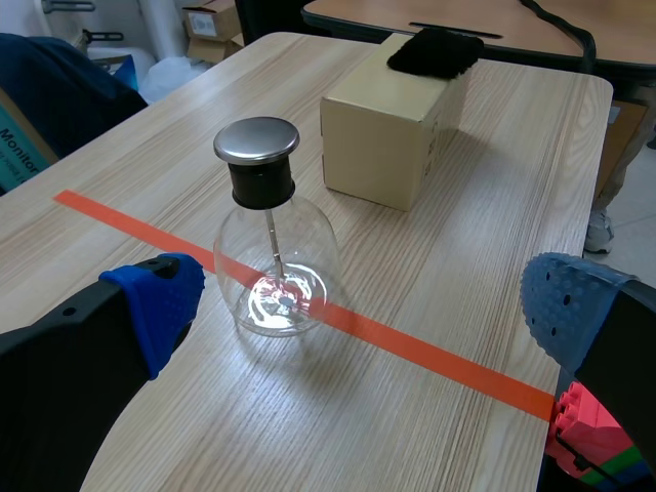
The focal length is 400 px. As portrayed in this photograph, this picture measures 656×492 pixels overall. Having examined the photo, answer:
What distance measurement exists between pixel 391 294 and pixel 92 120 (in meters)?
0.519

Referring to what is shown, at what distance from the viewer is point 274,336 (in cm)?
31.2

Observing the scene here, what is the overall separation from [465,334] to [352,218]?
160mm

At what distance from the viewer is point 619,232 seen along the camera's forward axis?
1.434 m

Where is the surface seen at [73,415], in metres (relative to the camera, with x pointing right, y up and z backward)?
(-0.046, -0.029, -0.071)

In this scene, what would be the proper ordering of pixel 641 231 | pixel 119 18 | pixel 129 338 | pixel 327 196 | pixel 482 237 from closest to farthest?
pixel 129 338
pixel 482 237
pixel 327 196
pixel 641 231
pixel 119 18

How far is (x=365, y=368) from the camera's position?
0.979 ft

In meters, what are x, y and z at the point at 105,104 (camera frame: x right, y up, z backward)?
(-0.345, 0.229, -0.608)

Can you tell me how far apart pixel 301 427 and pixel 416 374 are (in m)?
0.090

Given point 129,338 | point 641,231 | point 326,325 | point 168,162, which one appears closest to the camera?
point 129,338

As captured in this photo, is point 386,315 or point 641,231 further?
point 641,231

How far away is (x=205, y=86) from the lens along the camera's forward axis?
0.611 meters

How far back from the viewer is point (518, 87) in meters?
0.568

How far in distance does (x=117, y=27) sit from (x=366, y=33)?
1997mm

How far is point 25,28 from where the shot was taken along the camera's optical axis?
156.9 cm

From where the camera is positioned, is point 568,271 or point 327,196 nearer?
point 568,271

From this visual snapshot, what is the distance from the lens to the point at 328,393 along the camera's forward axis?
0.287 metres

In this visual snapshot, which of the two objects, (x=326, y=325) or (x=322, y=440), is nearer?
(x=322, y=440)

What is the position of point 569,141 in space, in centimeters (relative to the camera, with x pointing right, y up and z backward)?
(28.2, 13.3, -47.4)

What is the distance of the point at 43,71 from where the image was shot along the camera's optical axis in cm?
51.5

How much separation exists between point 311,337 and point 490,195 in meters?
0.245

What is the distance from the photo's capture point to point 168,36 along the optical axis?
213.7 cm

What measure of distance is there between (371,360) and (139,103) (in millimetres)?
624
